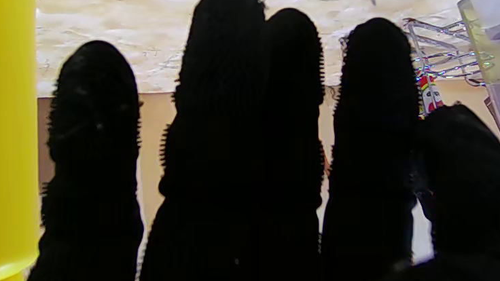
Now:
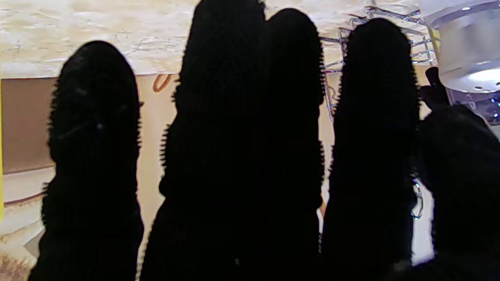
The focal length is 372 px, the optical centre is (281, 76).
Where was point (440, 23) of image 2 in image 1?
out of view
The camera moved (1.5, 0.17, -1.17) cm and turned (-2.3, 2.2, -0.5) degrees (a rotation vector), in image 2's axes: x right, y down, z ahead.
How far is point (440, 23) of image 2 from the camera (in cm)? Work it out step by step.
Same point in image 1: out of view, so can't triangulate
Depth by eye ≈ 16.4 cm
